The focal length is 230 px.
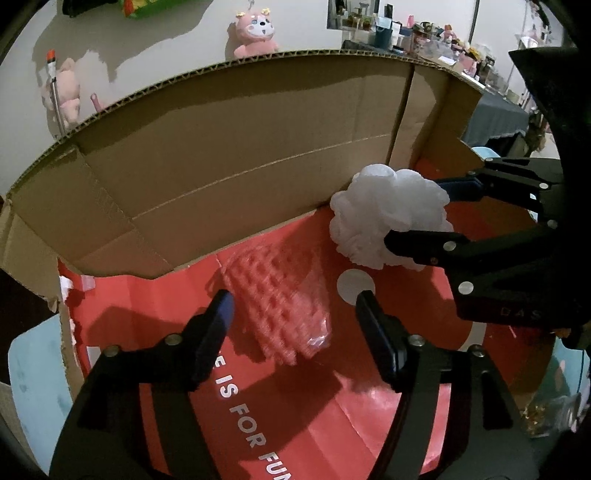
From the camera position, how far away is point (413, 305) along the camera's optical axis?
16.0cm

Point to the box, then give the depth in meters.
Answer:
(229, 147), 0.116 meters

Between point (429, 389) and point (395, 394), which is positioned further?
point (395, 394)

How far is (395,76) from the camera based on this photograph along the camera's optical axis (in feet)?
0.39

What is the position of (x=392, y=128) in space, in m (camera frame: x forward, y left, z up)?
(0.162, -0.083, 0.090)

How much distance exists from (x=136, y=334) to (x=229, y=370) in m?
0.07

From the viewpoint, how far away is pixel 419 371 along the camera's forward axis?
0.06 metres

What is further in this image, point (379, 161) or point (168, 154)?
point (379, 161)

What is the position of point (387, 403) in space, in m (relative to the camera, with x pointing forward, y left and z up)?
(0.117, -0.066, -0.116)

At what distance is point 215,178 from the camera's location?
12.7 centimetres

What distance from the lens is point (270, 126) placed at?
117 mm

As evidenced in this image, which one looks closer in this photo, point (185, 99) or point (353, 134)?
point (185, 99)

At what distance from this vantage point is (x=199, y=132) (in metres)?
0.10

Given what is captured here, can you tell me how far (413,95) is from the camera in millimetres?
138

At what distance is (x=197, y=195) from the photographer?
0.427 feet

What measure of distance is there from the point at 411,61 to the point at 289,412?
25.3 centimetres

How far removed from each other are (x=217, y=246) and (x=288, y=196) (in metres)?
0.07

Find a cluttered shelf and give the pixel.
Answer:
(424,33)

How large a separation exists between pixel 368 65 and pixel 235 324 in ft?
0.64
